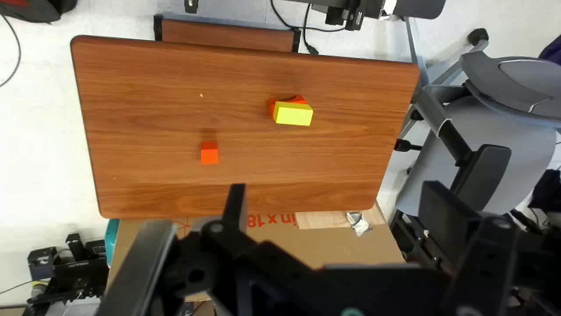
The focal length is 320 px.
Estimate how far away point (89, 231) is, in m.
1.533
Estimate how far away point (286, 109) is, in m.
0.546
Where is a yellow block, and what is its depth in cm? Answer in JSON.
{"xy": [292, 113], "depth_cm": 55.0}
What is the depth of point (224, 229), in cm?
11.1
